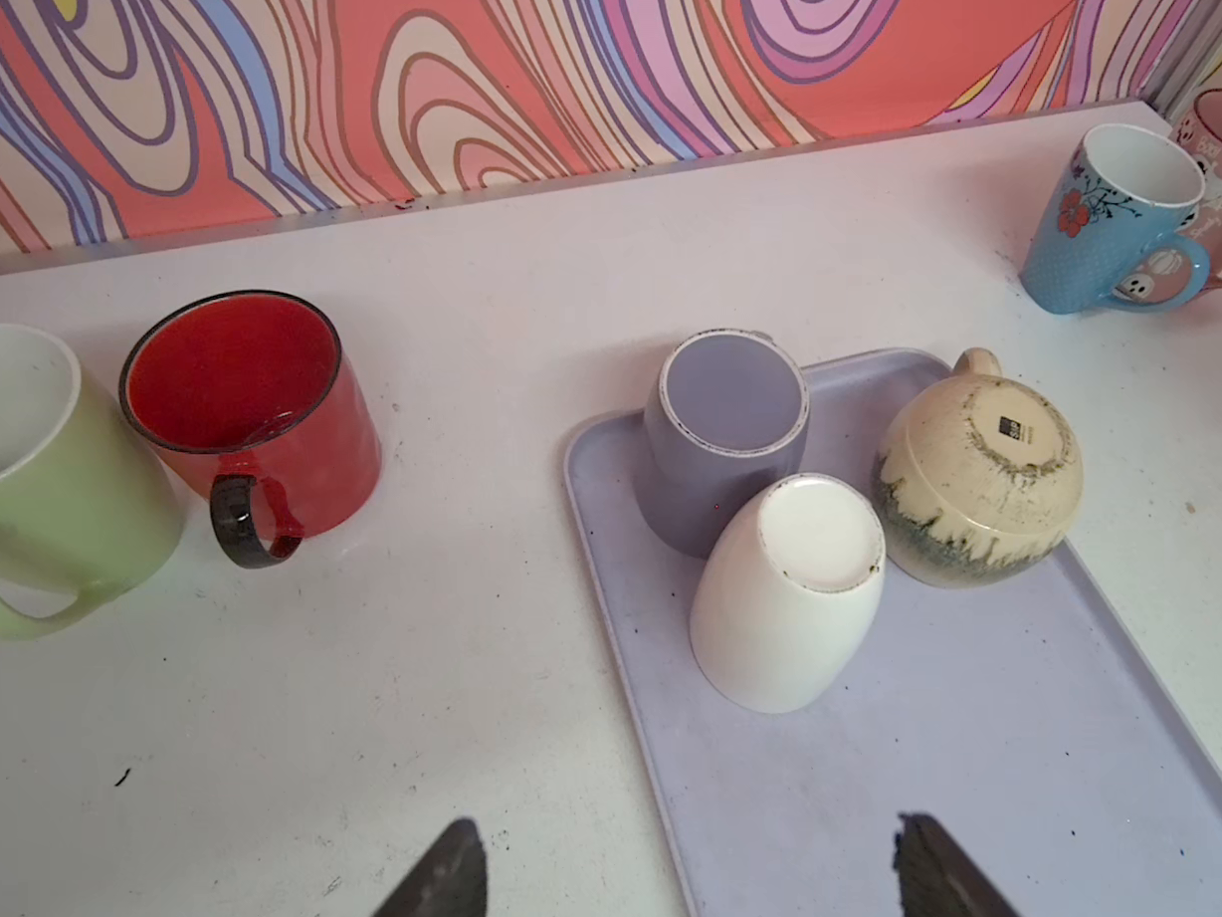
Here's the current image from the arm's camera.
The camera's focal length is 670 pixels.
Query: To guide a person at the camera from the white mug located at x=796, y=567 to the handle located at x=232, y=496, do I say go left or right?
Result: left
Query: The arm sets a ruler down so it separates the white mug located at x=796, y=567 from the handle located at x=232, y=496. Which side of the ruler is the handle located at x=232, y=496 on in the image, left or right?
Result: left
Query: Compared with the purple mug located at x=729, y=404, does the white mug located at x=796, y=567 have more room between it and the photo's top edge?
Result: yes
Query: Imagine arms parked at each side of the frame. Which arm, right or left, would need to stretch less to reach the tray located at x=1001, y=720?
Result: right
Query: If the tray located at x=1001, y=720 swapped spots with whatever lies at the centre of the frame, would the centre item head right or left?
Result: right
